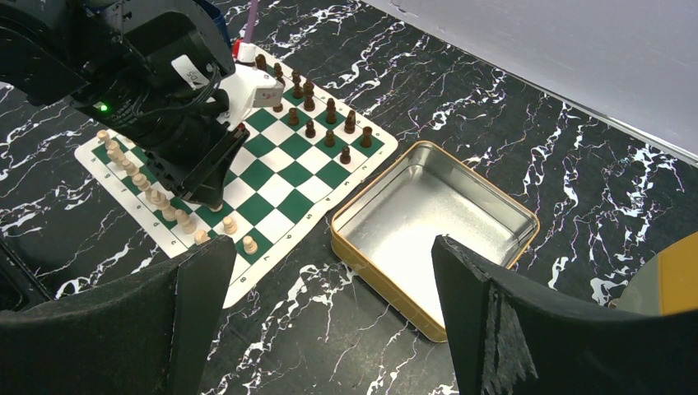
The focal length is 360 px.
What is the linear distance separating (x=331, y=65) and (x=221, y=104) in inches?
12.46

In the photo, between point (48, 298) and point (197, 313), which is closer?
point (197, 313)

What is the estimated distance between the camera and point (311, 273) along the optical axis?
427 mm

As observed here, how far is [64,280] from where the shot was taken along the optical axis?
1.342 feet

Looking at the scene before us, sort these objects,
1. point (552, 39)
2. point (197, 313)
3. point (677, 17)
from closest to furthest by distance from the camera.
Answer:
point (197, 313), point (677, 17), point (552, 39)

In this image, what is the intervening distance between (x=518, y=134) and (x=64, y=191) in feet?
2.146

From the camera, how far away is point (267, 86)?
355 mm

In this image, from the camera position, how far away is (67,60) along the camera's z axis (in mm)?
225

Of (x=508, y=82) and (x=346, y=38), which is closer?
(x=508, y=82)

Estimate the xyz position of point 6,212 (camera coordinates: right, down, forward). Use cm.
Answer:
(-43.6, 1.5, 44.8)

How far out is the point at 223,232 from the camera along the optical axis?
44.6 centimetres

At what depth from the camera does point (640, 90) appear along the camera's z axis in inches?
21.48

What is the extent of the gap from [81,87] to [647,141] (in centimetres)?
73.3

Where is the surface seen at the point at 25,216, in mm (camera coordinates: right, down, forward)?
(-410, 20, 447)

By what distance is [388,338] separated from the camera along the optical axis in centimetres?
39.3

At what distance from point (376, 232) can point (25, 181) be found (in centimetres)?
47.2

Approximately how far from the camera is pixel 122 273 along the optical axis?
0.416 metres

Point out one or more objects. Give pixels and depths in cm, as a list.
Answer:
- tin (428, 210): 47.5 cm
